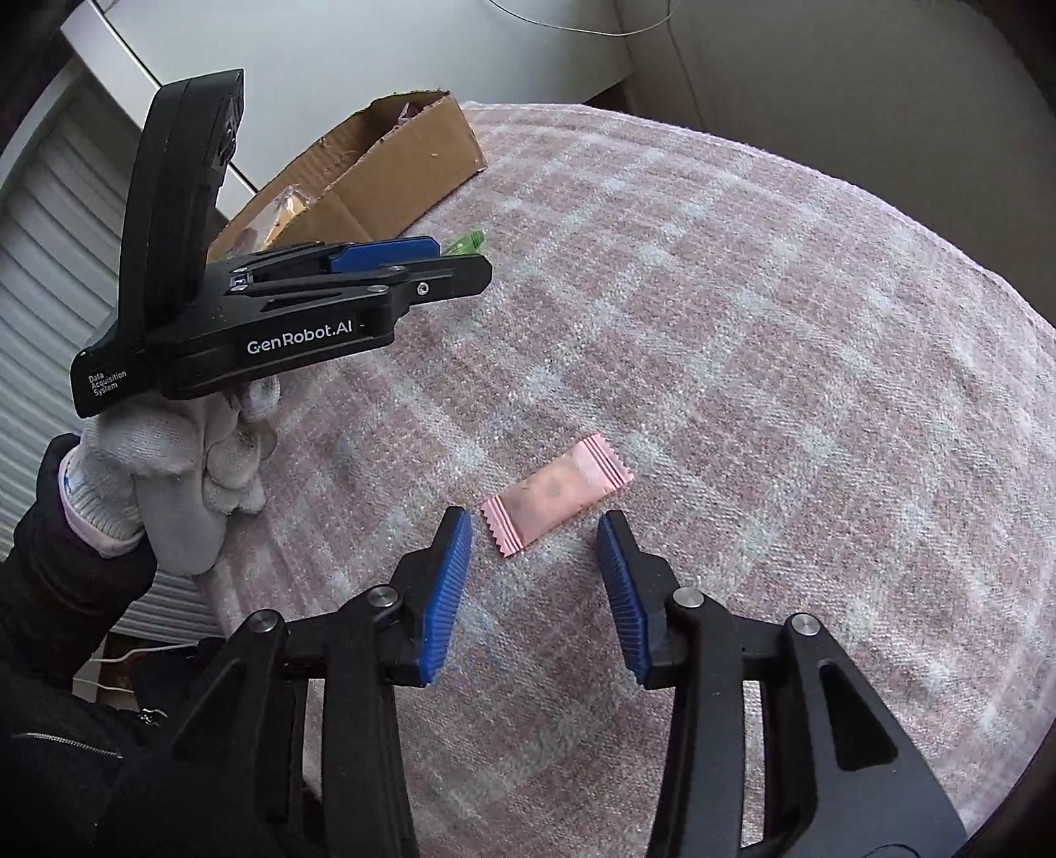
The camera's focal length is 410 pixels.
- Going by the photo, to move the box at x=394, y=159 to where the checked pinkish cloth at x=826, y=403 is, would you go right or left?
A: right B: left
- A
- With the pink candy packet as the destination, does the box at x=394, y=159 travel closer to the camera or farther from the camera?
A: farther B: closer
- B
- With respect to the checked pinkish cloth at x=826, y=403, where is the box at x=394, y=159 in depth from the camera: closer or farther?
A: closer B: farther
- B
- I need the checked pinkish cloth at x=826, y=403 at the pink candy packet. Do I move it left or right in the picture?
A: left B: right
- A
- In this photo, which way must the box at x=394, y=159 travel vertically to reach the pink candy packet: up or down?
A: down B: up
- A
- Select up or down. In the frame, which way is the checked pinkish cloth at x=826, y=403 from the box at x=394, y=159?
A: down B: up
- A
